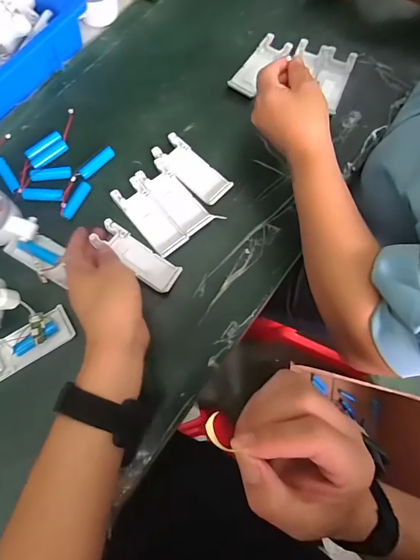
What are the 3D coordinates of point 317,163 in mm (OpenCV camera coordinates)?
(99, -115, 357)

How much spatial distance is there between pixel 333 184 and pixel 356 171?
12.2 cm

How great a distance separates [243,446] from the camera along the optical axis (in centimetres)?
23.0

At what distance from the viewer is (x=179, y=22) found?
48.8 cm

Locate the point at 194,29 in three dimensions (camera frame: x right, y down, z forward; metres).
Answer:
(-0.026, -0.362, 0.486)

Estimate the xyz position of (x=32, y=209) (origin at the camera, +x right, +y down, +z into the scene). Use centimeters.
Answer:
(-22.0, -8.7, 40.1)

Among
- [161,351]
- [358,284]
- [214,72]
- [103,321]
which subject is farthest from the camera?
[214,72]

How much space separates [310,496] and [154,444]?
181mm

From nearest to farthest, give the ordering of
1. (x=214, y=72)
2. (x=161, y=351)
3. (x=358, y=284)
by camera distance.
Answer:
(x=358, y=284)
(x=161, y=351)
(x=214, y=72)

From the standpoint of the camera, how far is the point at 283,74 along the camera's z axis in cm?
39.6

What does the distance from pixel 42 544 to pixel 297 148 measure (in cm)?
37.9

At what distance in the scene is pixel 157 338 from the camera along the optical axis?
15.88 inches

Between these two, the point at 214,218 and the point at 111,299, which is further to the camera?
the point at 214,218

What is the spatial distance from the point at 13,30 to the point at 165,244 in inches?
13.53

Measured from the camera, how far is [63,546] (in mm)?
237

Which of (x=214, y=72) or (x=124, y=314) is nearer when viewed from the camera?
(x=124, y=314)

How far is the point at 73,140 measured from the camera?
0.422 metres

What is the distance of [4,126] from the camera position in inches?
16.04

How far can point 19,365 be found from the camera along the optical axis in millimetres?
366

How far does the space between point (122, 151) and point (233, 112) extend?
6.22 inches

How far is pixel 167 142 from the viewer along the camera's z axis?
439 mm

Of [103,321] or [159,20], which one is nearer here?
[103,321]

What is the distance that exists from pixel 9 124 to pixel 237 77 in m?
0.311
